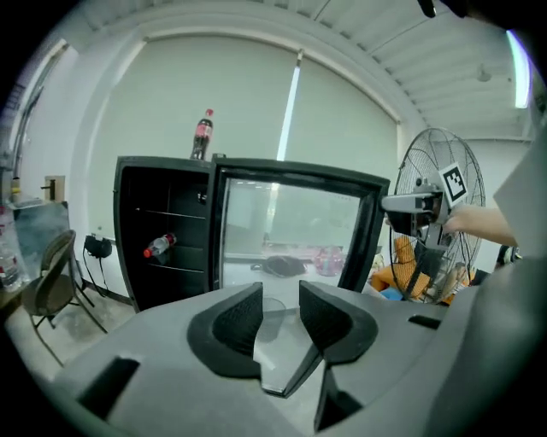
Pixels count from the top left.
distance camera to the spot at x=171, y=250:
55 centimetres
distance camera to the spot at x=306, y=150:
99 centimetres
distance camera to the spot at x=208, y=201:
25 centimetres
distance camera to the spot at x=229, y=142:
83 centimetres
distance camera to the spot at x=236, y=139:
84 centimetres
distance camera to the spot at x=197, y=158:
40 centimetres
